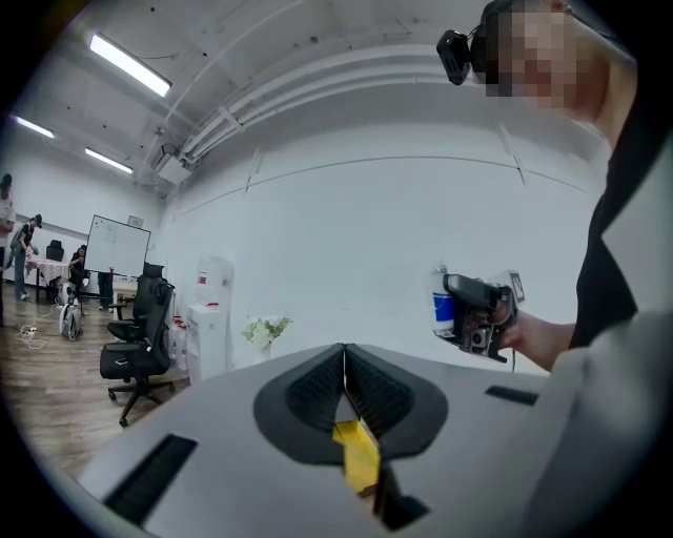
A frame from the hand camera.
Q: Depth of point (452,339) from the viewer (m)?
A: 0.208 m
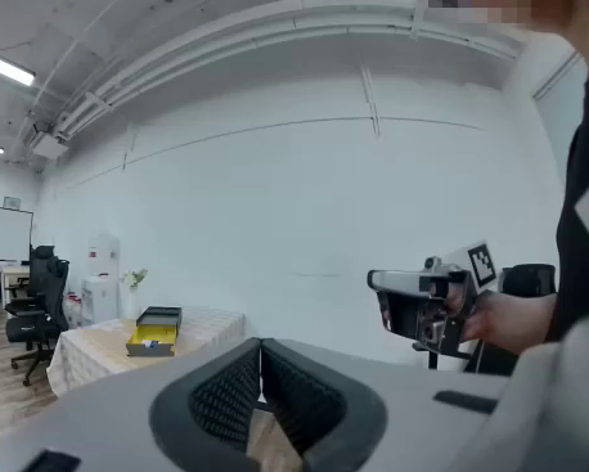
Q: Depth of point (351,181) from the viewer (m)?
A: 1.274 m
